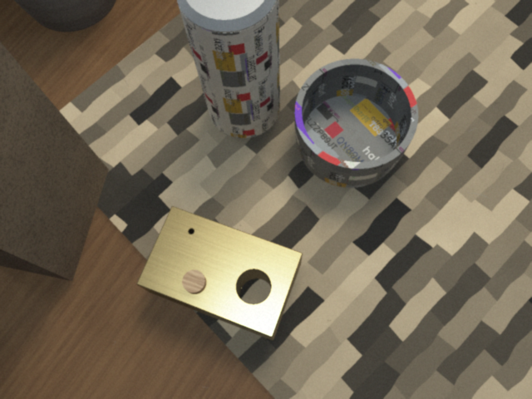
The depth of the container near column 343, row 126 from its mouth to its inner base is 38 millimetres.
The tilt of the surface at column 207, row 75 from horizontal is 90 deg.
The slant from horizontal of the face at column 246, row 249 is 0 deg.
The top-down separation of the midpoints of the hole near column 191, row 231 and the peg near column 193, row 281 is 33 millimetres.
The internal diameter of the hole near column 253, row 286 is 22 millimetres.
